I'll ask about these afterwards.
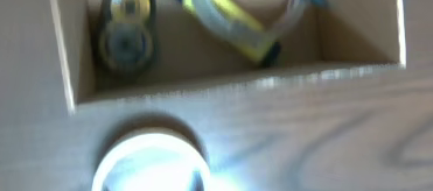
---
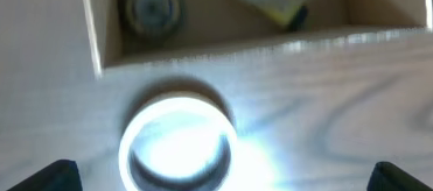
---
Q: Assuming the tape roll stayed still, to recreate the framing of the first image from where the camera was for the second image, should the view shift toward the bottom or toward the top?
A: Toward the top.
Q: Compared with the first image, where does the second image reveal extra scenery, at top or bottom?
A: Bottom.
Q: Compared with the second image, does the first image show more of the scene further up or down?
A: Up.
